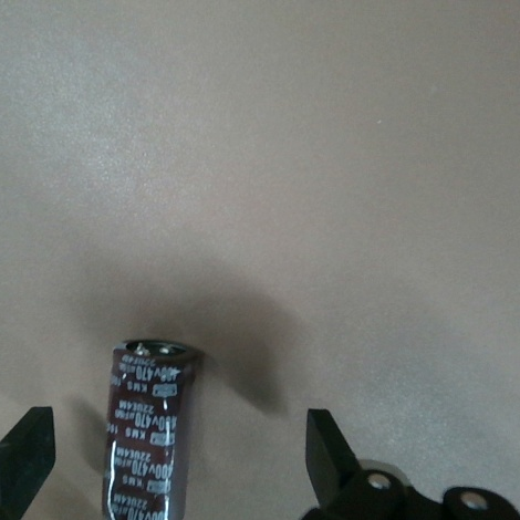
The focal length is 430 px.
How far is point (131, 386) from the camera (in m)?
0.141
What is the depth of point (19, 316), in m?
0.164
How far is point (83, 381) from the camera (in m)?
0.166
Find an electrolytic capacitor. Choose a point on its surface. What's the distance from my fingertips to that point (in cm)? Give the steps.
Where the fingertips would meet: pixel (180, 432), depth ~ 16.4 cm
Electrolytic capacitor: pixel (146, 432), depth ~ 14.1 cm
Ahead = object depth - fingertip depth = 14.1 - 16.4 = -2.3 cm
Right of the fingertips ~ -1.0 cm
Down from the fingertips ~ -0.9 cm
Straight-line distance = sqrt(ahead**2 + right**2 + down**2) = sqrt((-2.3)**2 + (-1.0)**2 + (-0.9)**2) = 2.7 cm
